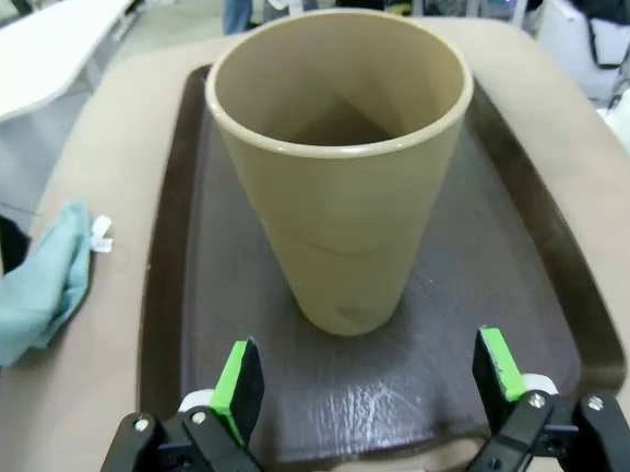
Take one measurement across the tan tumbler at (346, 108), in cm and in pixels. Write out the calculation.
Real span ≈ 11.2 cm
Edge pixels: (304, 15), (414, 257)
Apparent span = √((414 − 304)² + (257 − 15)²) = 266 px
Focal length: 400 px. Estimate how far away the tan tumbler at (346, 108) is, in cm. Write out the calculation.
Distance = focal length × real span ÷ apparent span = 400 × 11.2 ÷ 266 = 16.8 cm
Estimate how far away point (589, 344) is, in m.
0.211
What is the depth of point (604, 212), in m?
0.290
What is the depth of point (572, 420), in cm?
8.2
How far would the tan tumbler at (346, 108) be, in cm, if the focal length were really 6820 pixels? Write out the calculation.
Distance = focal length × real span ÷ apparent span = 6820 × 11.2 ÷ 266 = 287.2 cm
